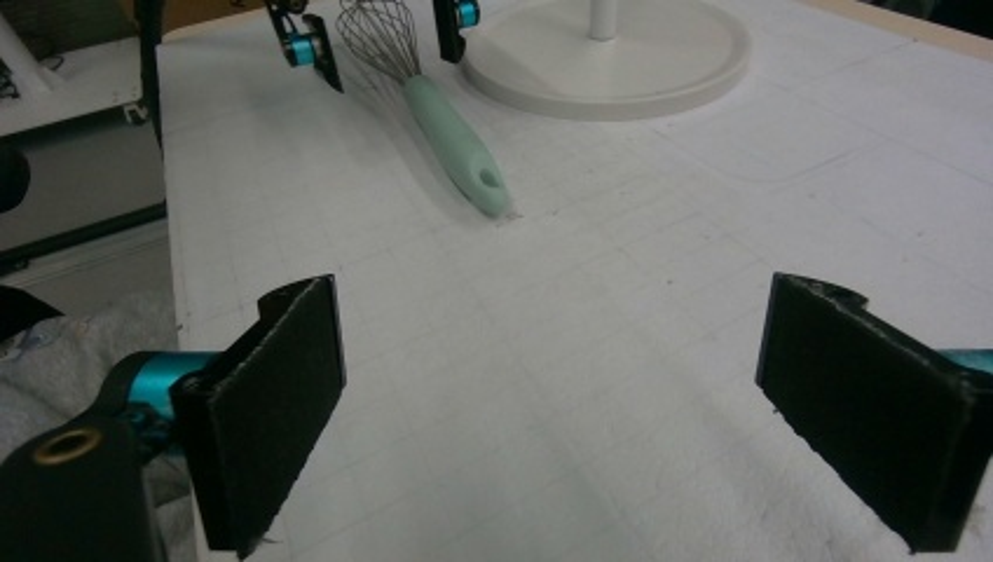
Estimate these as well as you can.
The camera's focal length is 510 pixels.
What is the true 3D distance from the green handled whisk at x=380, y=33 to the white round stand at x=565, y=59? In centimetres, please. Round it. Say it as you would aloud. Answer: Eighteen centimetres
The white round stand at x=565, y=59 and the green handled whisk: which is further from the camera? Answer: The green handled whisk
